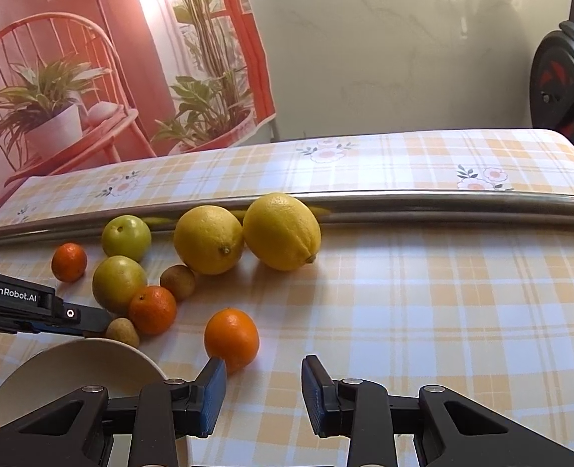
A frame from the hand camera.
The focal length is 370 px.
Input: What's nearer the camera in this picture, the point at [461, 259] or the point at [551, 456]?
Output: point at [551, 456]
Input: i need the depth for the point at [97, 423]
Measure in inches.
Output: 2.7
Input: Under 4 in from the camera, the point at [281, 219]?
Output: nope
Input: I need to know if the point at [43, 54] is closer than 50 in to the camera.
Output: yep
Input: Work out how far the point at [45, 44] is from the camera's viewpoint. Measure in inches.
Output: 24.5
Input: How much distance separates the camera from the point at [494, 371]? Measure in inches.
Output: 7.8
